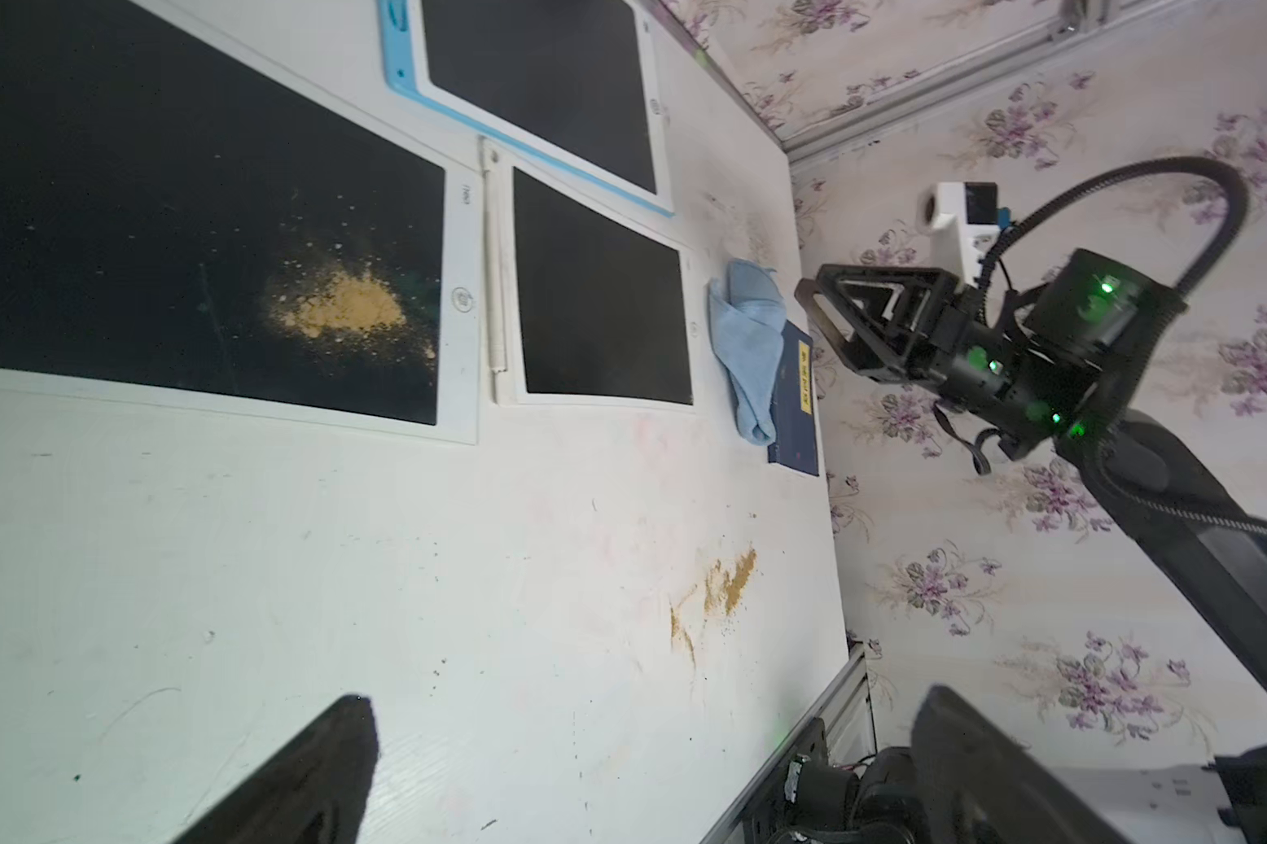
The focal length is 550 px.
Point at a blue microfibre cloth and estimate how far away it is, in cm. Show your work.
Pixel: (751, 313)
Opposite edges: (747, 261), (747, 439)
Size in pixels = 439 − 261 = 178 px
True size ≈ 18.2 cm
Distance from the camera = focal length × true size / size in pixels = 550 × 18.2 / 178 = 56.2 cm
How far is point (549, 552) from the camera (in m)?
0.347
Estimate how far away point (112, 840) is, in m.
0.179
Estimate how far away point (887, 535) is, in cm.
82.8
